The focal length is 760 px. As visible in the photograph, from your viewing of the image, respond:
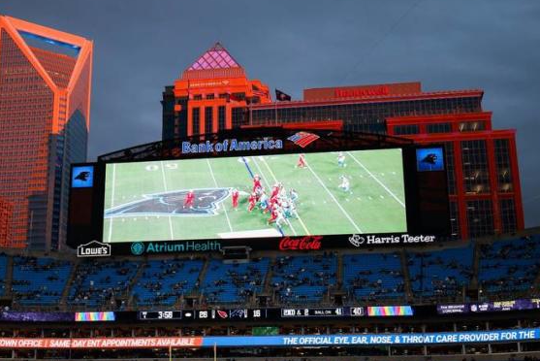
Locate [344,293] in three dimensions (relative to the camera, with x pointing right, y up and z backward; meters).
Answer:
(5.83, -8.92, -61.23)

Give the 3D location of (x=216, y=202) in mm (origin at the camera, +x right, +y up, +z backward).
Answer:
(-4361, -1789, -62264)

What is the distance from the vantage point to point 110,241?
61796mm

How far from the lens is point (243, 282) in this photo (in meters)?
64.0

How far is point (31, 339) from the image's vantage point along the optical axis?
60858 mm

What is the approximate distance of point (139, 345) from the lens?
59.3 metres

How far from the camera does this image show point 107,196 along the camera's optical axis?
207 ft

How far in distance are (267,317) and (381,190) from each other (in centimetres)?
1327

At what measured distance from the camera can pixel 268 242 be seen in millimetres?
60838

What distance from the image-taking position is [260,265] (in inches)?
2627

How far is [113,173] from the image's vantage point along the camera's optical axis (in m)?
64.0

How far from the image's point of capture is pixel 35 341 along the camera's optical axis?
199 ft

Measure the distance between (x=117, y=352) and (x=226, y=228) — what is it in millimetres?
13888

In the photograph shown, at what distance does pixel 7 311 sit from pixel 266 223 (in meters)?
22.1

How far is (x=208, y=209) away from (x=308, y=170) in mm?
8721

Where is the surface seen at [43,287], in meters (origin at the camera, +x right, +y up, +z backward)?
(-19.65, -9.32, -64.93)

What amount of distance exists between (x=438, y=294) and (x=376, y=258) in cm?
799

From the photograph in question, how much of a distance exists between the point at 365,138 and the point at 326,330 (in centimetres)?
1678
